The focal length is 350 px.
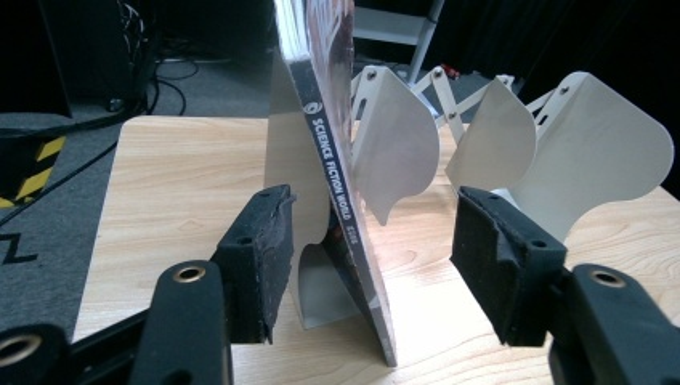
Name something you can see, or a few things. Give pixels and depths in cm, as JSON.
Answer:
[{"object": "magazine", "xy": [340, 199], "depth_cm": 12.4}]

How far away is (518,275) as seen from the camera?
7.0 centimetres

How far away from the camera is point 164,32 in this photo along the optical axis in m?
1.75

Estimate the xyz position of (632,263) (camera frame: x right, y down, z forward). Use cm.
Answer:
(36.2, 8.7, 42.7)

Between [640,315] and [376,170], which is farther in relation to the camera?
[376,170]

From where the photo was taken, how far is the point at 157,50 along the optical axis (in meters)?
1.67

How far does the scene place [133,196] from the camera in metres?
0.34

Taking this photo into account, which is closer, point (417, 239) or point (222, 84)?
point (417, 239)

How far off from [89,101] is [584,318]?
171.3cm

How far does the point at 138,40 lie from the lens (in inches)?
56.90

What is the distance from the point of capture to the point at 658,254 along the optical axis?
45.1 centimetres

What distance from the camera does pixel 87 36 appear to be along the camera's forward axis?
1.19 metres

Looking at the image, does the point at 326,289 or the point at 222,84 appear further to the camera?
the point at 222,84

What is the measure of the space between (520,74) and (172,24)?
2.29 metres

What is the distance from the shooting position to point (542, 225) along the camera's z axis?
16.40 inches

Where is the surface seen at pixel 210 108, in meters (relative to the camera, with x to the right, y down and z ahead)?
(-0.574, -0.376, 1.538)

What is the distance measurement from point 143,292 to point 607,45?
1.63m

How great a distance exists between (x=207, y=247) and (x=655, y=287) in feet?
1.65
